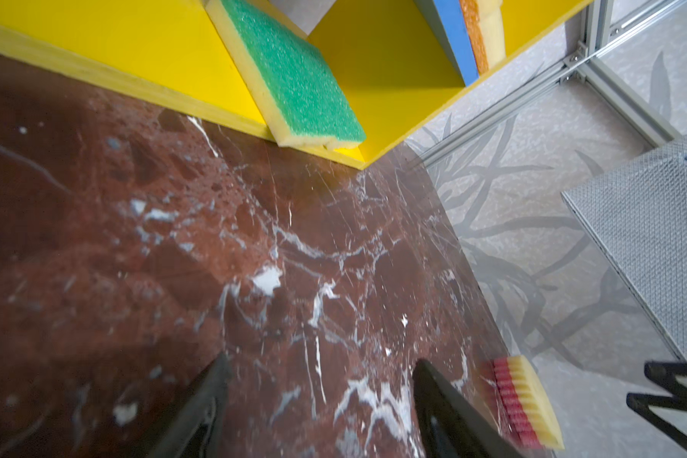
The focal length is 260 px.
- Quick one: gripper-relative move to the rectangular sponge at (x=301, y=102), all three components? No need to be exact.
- Left by 11 millimetres, up by 80 millimetres, forward by 161 millimetres
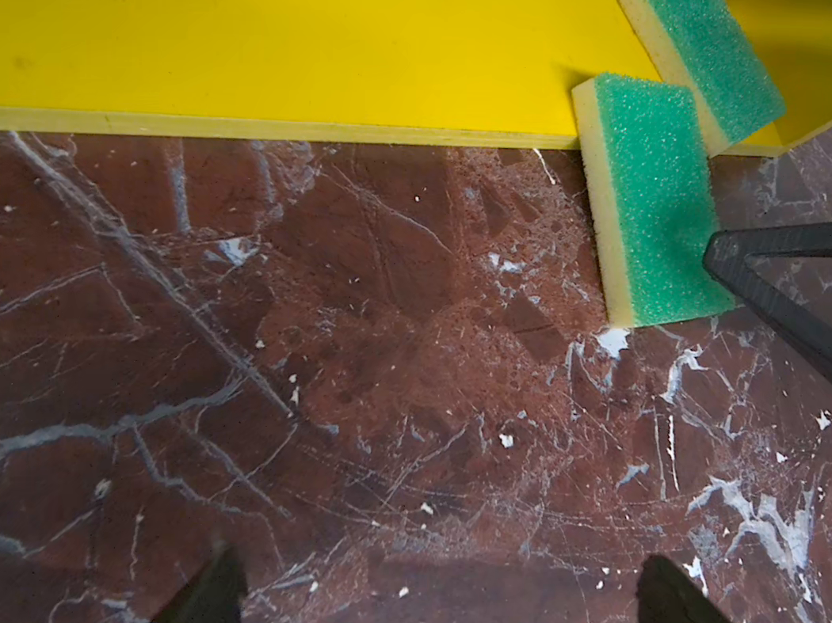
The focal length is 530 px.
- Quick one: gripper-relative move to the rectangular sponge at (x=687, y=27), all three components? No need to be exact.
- Right by 147 millimetres, up by 74 millimetres, forward by 273 millimetres
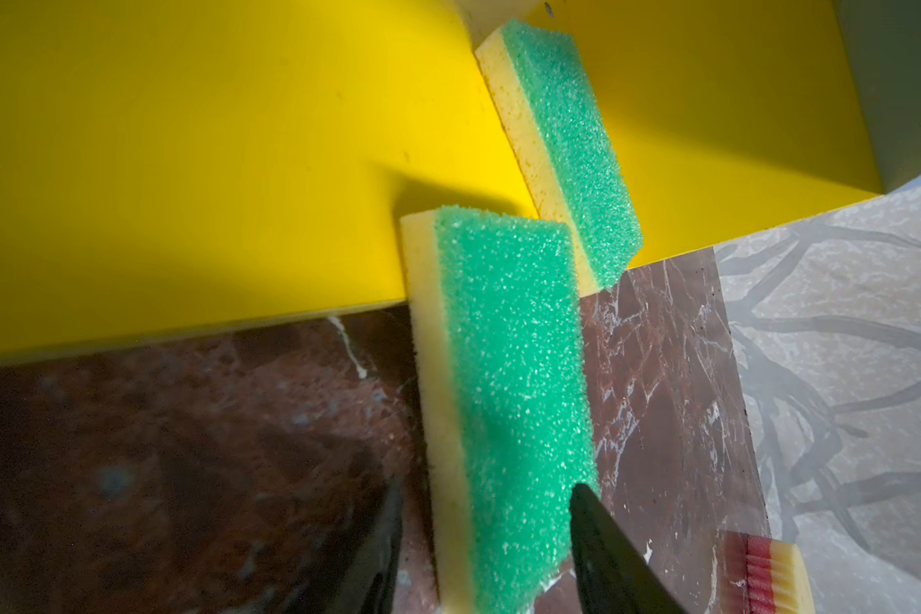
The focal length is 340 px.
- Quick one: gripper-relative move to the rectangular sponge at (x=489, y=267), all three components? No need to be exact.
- Right by 2 millimetres, up by 51 millimetres, forward by 35 millimetres
